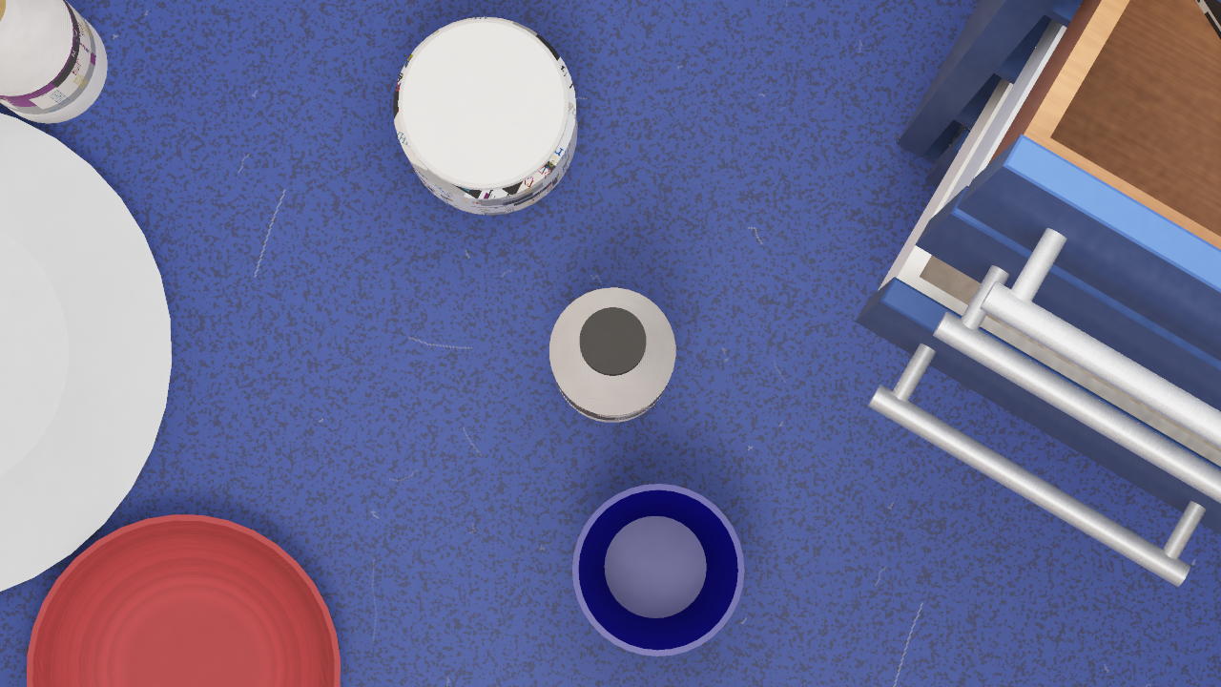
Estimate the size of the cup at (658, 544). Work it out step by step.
Actual span ≈ 8.3 cm
Edges: (658, 484), (658, 655)
Span in the image = 655 − 484 = 171 px
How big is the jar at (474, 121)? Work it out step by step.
Actual span ≈ 8.9 cm
Edges: (406, 156), (569, 75)
Span in the image = √((569 − 406)² + (156 − 75)²) = 182 px
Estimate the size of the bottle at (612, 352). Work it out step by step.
Actual span ≈ 6.5 cm
Edges: (612, 288), (612, 422)
Span in the image = 422 − 288 = 134 px
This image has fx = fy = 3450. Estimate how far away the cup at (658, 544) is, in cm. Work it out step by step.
Depth = focal length × actual span ÷ span in the image = 3450 × 8.3 ÷ 171 = 167.5 cm
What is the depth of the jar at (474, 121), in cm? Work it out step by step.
Depth = focal length × actual span ÷ span in the image = 3450 × 8.9 ÷ 182 = 168.7 cm
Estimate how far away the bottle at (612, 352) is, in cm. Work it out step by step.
Depth = focal length × actual span ÷ span in the image = 3450 × 6.5 ÷ 134 = 167.4 cm
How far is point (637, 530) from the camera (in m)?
1.76
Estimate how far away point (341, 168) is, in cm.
177.3
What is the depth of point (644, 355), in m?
1.57
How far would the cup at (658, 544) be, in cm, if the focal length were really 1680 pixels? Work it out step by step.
Depth = focal length × actual span ÷ span in the image = 1680 × 8.3 ÷ 171 = 81.5 cm
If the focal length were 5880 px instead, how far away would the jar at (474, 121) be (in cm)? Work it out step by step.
Depth = focal length × actual span ÷ span in the image = 5880 × 8.9 ÷ 182 = 287.5 cm
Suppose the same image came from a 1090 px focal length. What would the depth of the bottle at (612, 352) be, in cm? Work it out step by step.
Depth = focal length × actual span ÷ span in the image = 1090 × 6.5 ÷ 134 = 52.9 cm
